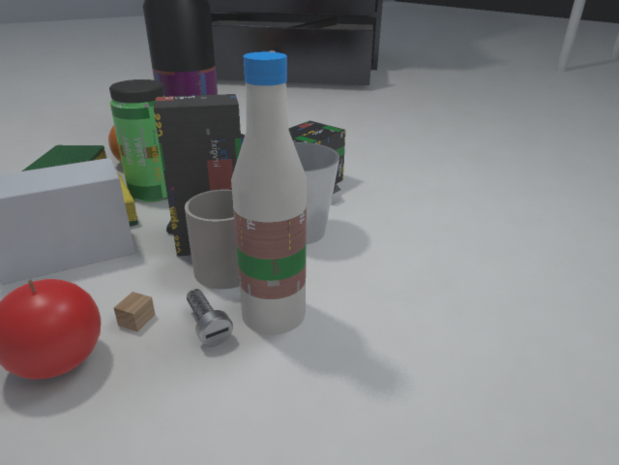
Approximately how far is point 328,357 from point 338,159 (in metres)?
0.224

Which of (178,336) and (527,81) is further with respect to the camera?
(527,81)

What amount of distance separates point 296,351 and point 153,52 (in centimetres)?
45.8

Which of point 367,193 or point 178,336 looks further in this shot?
point 367,193

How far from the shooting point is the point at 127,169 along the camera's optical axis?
61.3cm

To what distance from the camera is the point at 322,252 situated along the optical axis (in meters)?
0.534

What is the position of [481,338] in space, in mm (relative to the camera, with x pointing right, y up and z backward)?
(153, -94, -416)

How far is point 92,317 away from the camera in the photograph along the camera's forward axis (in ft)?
1.197

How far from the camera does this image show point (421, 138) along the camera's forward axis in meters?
0.878

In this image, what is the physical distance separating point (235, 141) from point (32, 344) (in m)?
0.252

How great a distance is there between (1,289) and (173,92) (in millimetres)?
328

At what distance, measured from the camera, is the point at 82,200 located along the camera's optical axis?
0.472 metres

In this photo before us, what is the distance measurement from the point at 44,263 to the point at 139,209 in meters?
0.157

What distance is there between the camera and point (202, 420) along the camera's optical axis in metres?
0.339

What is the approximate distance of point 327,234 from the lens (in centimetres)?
56.8

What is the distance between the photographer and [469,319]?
0.438 metres

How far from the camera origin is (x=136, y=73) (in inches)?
52.30

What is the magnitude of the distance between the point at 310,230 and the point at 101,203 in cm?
22.6

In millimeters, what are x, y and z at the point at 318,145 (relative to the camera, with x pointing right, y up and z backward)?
(11, 103, -555)

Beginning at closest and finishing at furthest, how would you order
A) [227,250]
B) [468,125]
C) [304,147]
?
[227,250] < [304,147] < [468,125]

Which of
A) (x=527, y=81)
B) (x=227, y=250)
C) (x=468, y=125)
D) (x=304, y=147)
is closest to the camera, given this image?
(x=227, y=250)

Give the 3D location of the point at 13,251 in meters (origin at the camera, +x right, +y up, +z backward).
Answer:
(-0.294, -0.019, -0.463)

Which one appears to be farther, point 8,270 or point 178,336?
point 8,270
